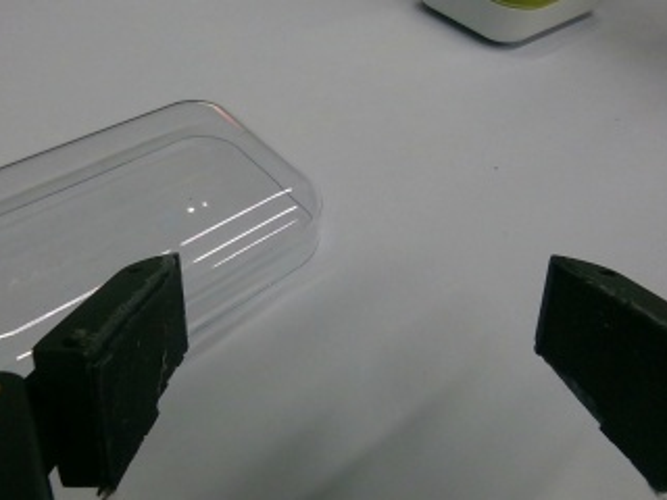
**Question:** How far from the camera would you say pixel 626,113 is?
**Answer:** It's 27.1 cm away.

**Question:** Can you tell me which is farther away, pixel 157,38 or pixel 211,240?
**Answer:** pixel 157,38

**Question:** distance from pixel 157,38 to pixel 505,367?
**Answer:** I'd say 27.3 cm.

